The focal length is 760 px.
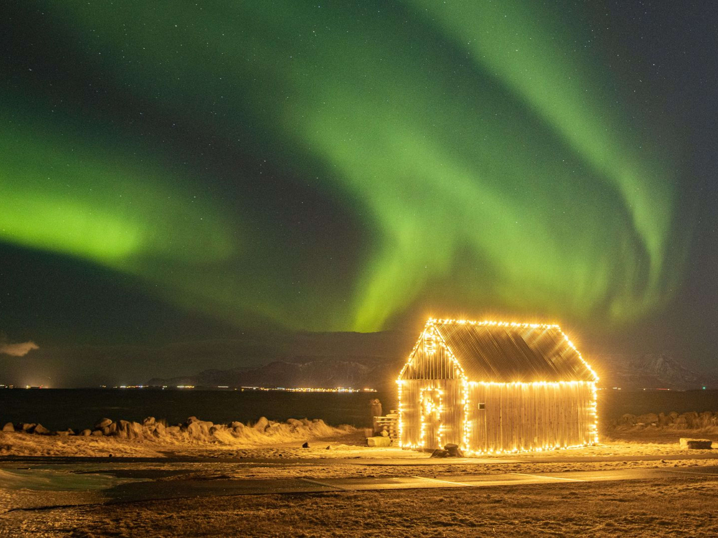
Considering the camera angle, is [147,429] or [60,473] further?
[147,429]

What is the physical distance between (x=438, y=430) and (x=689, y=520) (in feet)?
55.5

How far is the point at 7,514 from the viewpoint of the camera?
43.0ft

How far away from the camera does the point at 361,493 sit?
52.5ft

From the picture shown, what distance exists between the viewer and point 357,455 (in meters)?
27.9

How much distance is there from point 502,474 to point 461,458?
6.90m

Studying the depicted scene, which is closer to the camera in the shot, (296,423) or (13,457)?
(13,457)

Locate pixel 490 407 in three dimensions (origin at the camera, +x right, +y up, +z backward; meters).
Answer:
(5.05, -5.33, -29.16)

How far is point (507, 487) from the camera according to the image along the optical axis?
1679 cm

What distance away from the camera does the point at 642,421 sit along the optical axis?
4745cm

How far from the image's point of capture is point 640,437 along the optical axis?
39.2m

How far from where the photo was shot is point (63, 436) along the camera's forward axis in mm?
32918

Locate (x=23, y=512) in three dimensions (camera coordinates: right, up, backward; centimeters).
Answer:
(-588, -428, -1341)

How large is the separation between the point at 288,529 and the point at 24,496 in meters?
6.11

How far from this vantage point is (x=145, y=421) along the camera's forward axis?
37435mm

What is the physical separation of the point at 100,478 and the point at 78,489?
2.12 meters

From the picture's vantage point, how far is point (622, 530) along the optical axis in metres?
12.2

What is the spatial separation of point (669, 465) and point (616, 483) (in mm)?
5499

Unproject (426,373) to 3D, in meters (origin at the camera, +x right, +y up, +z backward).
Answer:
(2.72, -4.22, -30.70)

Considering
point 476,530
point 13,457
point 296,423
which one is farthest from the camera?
point 296,423

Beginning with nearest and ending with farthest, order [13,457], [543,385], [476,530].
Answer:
1. [476,530]
2. [13,457]
3. [543,385]

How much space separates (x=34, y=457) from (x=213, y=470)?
7242mm

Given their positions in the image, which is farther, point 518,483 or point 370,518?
point 518,483
